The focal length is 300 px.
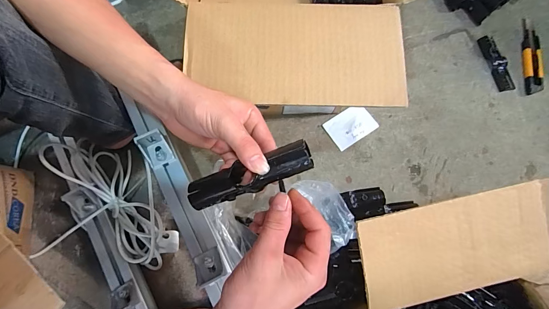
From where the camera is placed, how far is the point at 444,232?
1.270ft

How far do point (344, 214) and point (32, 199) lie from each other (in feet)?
1.877

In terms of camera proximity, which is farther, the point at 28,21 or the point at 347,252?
the point at 347,252

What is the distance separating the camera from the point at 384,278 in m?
0.381

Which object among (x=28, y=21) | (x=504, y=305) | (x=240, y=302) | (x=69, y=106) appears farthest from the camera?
(x=504, y=305)

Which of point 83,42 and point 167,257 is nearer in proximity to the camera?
point 83,42

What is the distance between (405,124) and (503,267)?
12.03 inches

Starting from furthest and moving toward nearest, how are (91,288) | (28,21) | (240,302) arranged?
(91,288) → (28,21) → (240,302)

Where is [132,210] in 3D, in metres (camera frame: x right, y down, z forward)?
(-0.258, 0.102, 0.540)

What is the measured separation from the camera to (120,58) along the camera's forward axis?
0.282 metres

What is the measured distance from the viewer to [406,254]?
1.262 feet

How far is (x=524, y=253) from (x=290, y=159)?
35.9cm

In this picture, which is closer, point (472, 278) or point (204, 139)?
point (204, 139)

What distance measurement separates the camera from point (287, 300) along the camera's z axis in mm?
247

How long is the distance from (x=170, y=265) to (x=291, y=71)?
412 mm

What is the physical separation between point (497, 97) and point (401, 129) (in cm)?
21.6

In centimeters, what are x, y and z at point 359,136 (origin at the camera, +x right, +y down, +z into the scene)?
(17.4, -3.6, 61.5)

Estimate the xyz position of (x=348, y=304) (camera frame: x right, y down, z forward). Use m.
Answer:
(0.119, 0.244, 0.490)

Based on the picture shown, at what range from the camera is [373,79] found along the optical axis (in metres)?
0.349

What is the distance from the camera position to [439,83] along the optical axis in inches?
25.56

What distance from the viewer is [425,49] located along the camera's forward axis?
672 mm

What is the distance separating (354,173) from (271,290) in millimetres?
391

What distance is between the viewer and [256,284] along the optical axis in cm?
24.2
